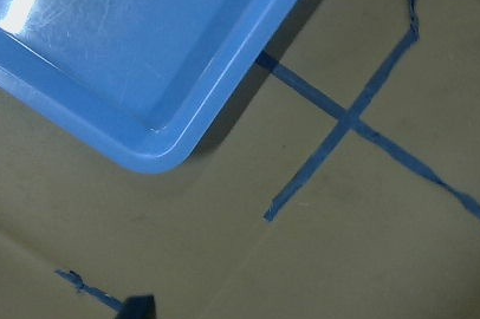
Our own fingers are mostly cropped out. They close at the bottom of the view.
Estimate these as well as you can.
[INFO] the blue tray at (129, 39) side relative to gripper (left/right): left
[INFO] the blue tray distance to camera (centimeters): 40
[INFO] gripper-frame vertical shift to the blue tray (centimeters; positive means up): 8
